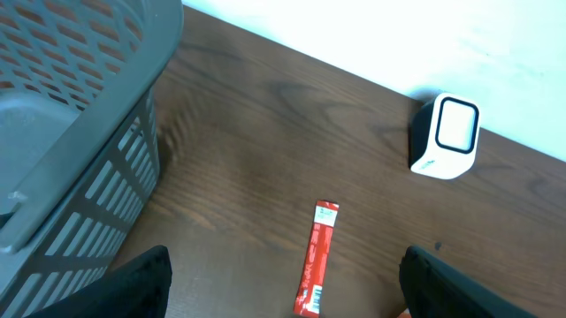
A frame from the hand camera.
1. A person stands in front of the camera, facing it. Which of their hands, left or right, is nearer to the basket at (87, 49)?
right
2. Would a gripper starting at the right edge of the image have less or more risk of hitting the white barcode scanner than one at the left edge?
more
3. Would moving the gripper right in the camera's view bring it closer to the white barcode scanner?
yes
